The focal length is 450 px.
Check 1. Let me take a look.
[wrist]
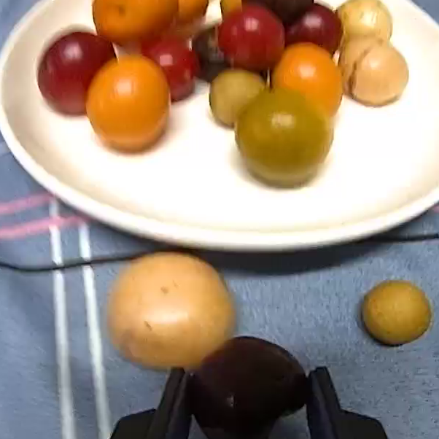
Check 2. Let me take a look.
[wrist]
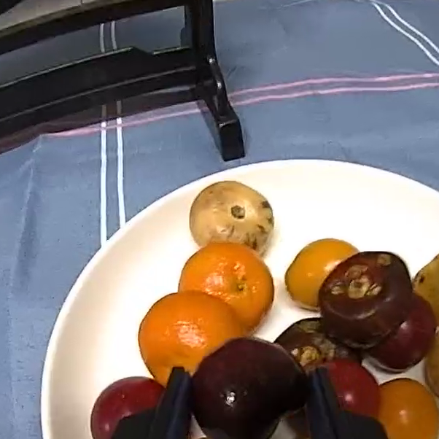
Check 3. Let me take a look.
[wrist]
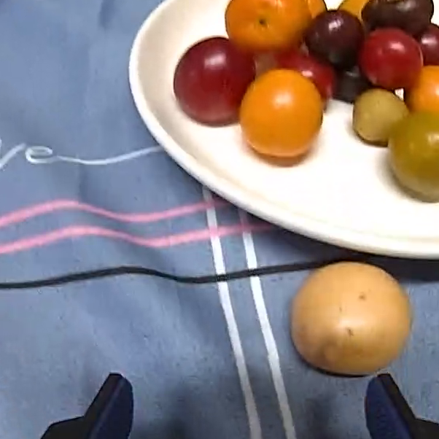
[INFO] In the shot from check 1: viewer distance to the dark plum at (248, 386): 0.110 m.
